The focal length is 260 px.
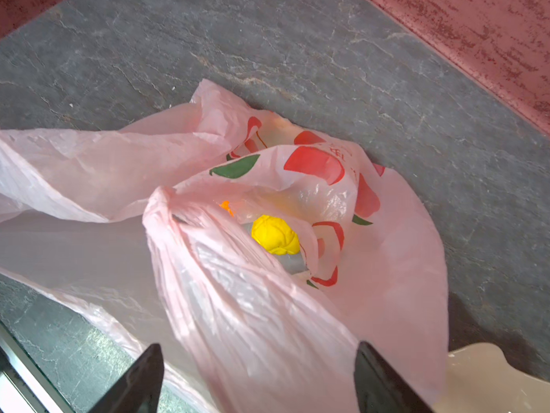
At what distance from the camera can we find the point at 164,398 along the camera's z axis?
0.279 metres

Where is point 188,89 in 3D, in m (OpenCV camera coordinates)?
(-0.132, -0.164, 0.393)

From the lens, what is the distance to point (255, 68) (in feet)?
1.384

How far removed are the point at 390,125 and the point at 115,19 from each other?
46.3 cm

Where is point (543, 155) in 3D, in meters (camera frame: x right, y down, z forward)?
(0.423, -0.074, 0.456)

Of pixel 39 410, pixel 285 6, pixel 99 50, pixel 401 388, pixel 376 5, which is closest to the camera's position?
pixel 401 388

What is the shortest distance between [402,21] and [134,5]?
18.20 inches

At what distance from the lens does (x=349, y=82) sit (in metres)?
0.441

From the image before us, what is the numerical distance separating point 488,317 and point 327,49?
0.435m

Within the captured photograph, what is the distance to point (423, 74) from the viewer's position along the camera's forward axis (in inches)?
18.44

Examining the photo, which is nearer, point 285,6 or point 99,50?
point 99,50

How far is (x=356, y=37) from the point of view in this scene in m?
0.471

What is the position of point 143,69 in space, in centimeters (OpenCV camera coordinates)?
(-20.0, -19.4, 39.1)

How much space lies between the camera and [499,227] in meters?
0.408

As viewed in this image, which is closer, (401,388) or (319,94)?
(401,388)

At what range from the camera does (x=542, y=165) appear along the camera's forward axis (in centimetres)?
45.1

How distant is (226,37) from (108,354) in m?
0.451

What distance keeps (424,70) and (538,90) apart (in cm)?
17.5

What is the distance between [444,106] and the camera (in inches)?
17.95

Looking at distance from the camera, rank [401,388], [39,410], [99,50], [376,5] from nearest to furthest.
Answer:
[401,388] < [39,410] < [99,50] < [376,5]

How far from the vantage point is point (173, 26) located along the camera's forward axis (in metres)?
0.421

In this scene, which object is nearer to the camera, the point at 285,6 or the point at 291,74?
the point at 291,74

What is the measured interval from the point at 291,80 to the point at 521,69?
1.202 ft
